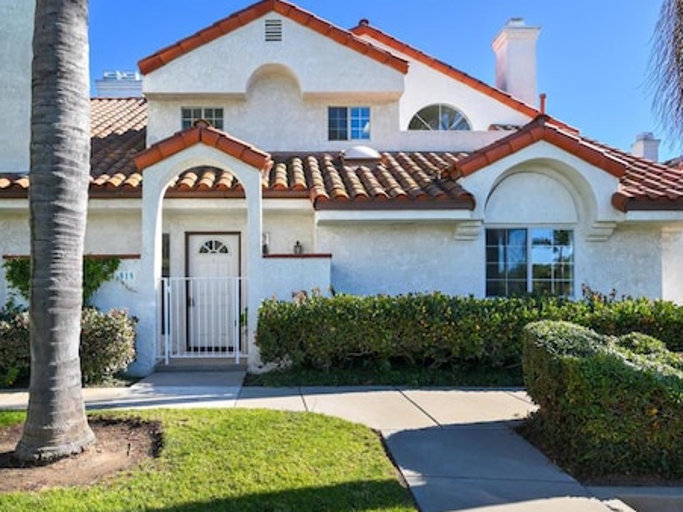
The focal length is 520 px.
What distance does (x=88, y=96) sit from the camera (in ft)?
17.5

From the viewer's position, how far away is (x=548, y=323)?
7222 millimetres

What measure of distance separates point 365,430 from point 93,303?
19.5 feet

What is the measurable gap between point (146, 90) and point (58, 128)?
8500mm

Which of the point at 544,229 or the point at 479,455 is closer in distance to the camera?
the point at 479,455

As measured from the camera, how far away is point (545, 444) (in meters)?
6.08

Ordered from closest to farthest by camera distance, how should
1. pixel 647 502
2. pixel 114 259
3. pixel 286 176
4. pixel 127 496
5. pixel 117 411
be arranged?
pixel 127 496
pixel 647 502
pixel 117 411
pixel 114 259
pixel 286 176

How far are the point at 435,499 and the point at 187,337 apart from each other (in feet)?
25.2

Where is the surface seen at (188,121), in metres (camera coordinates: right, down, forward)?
(-3.99, -3.49, 13.10)

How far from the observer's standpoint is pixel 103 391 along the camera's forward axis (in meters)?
8.00

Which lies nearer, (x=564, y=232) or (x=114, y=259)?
(x=114, y=259)

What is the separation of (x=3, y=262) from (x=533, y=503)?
9.73 meters

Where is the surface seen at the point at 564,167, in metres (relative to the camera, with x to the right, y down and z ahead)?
(4.50, -1.82, 11.16)

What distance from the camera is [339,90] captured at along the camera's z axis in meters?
13.2

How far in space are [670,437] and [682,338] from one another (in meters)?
4.97

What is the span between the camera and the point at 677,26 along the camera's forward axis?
9.65 metres

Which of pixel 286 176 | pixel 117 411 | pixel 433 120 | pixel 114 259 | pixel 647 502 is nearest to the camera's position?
pixel 647 502

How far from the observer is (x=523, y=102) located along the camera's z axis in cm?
1696

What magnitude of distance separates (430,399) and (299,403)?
2.02 metres

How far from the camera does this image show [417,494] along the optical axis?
15.4 feet

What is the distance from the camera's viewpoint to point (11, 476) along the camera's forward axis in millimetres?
4566

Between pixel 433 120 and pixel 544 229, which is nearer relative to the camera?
pixel 544 229

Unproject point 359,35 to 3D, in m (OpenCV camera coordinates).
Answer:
(0.55, -7.11, 16.74)
